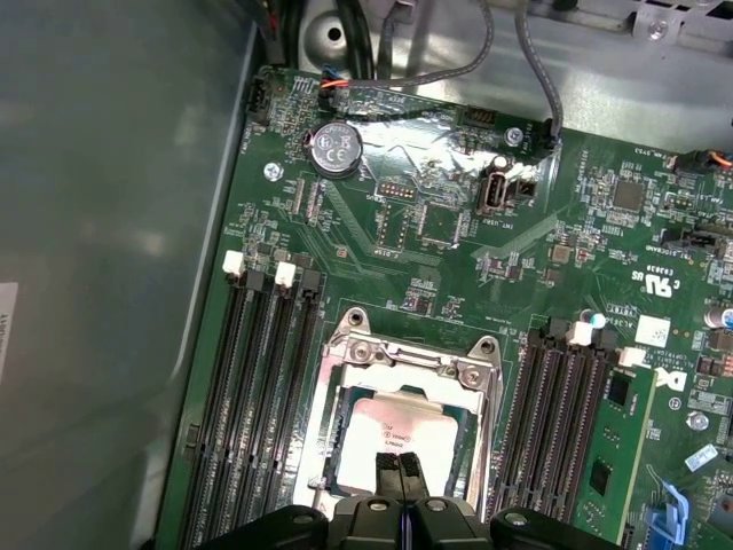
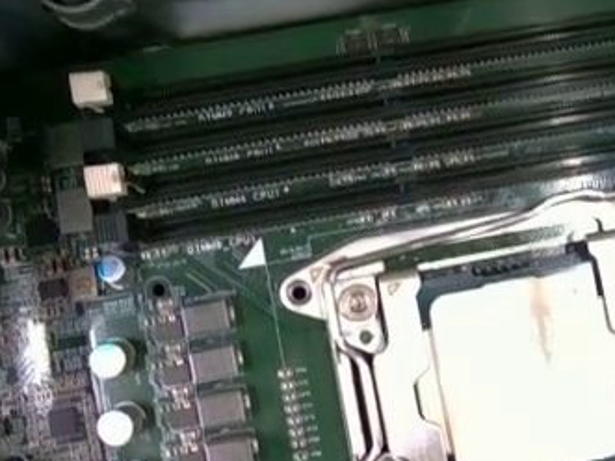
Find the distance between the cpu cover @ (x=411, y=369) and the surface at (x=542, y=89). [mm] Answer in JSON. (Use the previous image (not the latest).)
{"value_mm": 136}
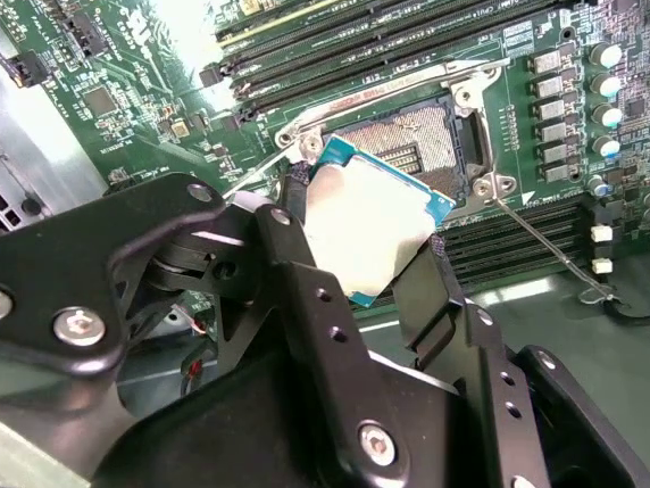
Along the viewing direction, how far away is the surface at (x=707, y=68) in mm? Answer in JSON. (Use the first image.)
{"value_mm": 200}
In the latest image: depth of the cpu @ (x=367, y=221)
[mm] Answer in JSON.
{"value_mm": 143}
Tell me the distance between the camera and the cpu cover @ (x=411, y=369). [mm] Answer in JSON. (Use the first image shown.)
{"value_mm": 182}
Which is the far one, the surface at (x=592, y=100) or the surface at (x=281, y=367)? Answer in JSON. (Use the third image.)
{"value": "surface at (x=592, y=100)"}
